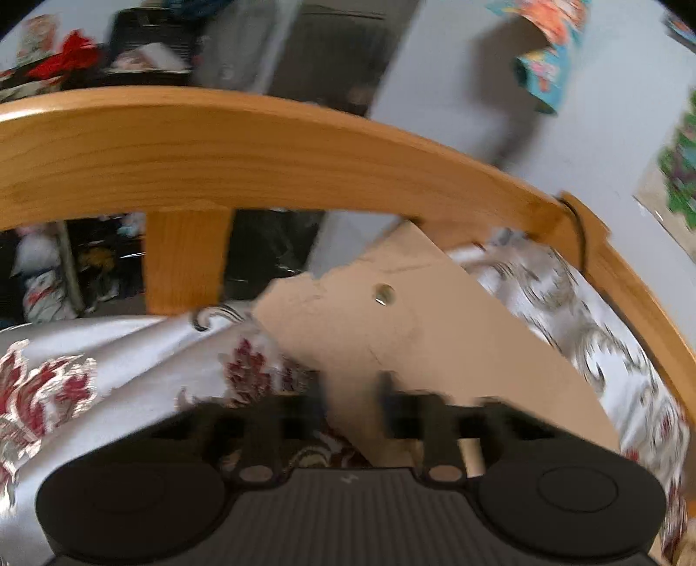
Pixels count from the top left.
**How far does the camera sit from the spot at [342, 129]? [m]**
0.15

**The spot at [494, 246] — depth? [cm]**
31

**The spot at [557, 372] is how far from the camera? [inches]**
8

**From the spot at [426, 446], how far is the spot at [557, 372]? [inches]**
8

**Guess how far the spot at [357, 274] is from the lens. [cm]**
22

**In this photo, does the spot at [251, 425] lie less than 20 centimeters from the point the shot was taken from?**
yes

